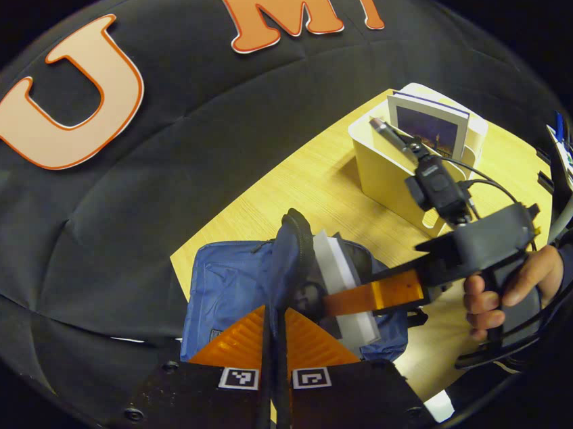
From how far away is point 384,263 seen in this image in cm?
39.6

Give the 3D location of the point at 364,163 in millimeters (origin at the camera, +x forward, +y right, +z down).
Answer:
(403, 158, -115)

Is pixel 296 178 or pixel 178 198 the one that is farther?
pixel 296 178

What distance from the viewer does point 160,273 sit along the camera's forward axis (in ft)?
1.844

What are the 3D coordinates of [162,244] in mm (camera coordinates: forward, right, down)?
(551, -362, 97)

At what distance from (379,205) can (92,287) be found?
2.438ft

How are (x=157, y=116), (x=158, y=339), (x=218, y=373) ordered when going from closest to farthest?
(x=218, y=373), (x=157, y=116), (x=158, y=339)

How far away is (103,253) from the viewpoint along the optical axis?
39.6cm

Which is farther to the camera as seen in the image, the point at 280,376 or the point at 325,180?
the point at 325,180

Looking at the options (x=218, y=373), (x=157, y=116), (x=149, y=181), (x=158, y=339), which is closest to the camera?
(x=218, y=373)

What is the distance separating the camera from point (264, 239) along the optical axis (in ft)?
1.752

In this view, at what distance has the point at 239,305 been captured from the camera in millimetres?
341

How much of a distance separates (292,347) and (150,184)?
47.8 cm

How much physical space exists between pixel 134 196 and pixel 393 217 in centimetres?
58.9

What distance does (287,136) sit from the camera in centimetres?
58.5

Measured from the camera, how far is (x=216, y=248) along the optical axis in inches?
15.79

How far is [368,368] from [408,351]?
0.366 meters

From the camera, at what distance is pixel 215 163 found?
496 mm

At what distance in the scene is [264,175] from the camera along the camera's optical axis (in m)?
0.649

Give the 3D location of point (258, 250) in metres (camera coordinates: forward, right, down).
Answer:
(0.390, -0.051, 0.075)

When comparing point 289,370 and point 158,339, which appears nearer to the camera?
point 289,370

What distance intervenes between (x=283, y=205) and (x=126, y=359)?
26.58 inches

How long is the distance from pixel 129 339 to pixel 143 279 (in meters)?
0.224
